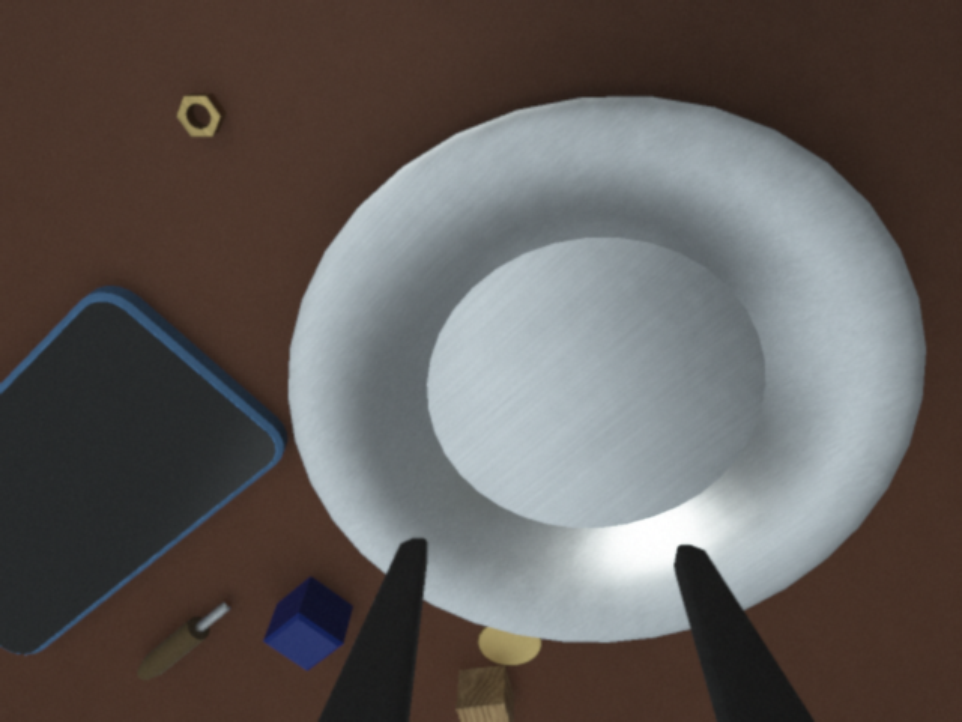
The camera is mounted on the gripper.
The plate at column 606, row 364 is to the right of the end effector, true?

yes

For the block at column 484, row 695, what's the left/right correction for the gripper?

left: 1.1 cm

vertical distance from gripper axis to the block at column 484, row 695 (tool frame)?

down: 15.5 cm

Under 40 cm from my fingertips to the block at column 308, row 623?

yes

